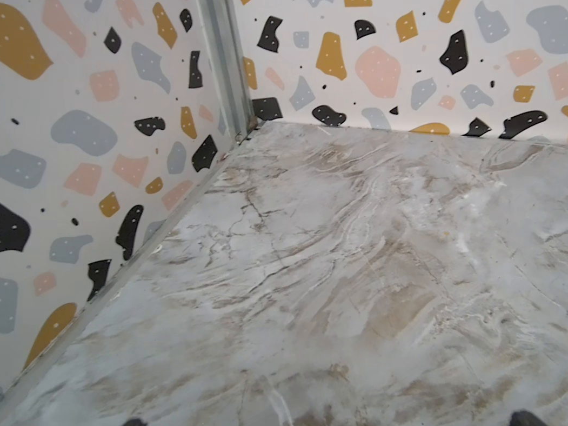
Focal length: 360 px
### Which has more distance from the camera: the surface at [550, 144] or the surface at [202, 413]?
The surface at [550, 144]

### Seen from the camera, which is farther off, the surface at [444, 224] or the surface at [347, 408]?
The surface at [444, 224]

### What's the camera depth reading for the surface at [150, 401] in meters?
0.229 m

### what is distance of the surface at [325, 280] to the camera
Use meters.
0.280 m

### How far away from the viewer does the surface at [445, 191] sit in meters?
0.344 m

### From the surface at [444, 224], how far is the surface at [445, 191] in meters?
0.050 m

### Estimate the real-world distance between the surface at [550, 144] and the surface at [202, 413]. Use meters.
0.426 m

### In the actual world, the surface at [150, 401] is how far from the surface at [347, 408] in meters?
0.120 m

